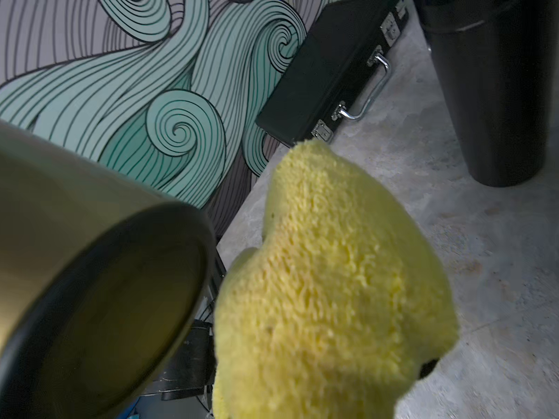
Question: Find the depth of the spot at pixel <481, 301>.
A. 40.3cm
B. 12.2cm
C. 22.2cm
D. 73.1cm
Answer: C

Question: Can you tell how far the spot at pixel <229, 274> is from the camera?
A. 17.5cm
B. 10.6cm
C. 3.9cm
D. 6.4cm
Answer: D

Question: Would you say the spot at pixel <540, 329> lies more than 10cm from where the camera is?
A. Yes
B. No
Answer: A

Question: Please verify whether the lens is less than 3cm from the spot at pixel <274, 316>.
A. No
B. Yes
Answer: A

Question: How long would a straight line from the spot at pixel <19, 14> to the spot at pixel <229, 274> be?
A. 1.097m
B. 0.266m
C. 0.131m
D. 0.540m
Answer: D

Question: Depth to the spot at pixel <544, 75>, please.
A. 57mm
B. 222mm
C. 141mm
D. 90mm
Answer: C

